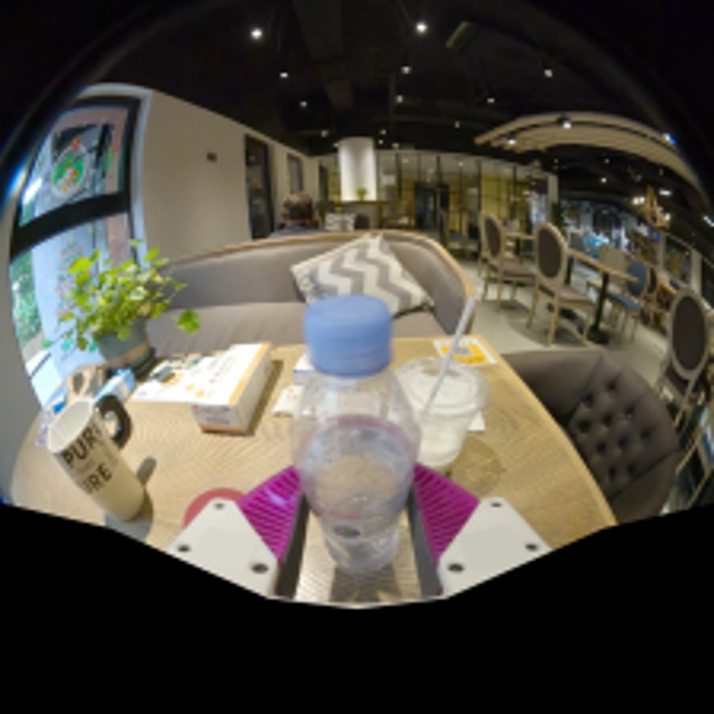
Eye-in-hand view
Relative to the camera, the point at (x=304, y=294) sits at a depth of 1.3 m.
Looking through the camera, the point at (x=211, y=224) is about 2.2 m away.
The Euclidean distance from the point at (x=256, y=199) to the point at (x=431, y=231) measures 3.9 m.
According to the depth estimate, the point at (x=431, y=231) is 5.7 m from the camera.
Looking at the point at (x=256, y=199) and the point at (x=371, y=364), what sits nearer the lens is the point at (x=371, y=364).
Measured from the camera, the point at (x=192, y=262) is 1.3 m away.
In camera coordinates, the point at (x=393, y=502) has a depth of 0.1 m.
